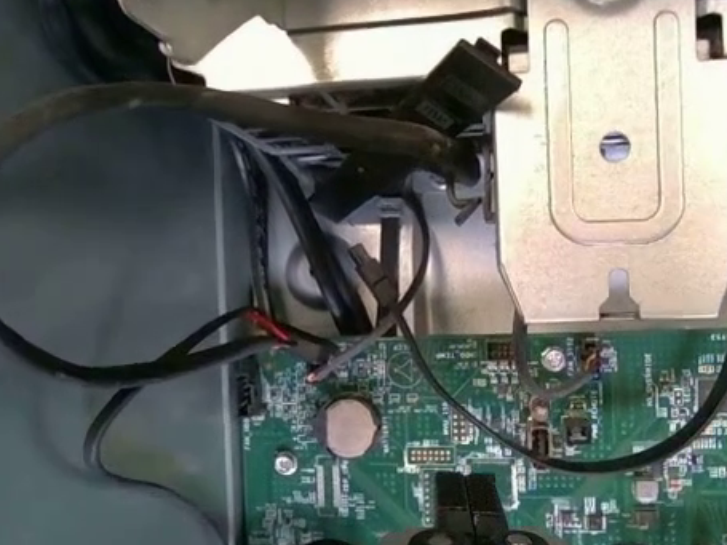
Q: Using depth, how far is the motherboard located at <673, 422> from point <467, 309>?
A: about 3.1 in
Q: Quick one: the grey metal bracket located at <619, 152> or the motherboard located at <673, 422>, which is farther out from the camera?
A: the motherboard
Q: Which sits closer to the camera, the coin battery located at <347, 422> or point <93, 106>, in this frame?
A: point <93, 106>
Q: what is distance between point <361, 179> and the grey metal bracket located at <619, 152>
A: about 3.4 in
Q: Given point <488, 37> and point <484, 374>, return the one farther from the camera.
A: point <484, 374>
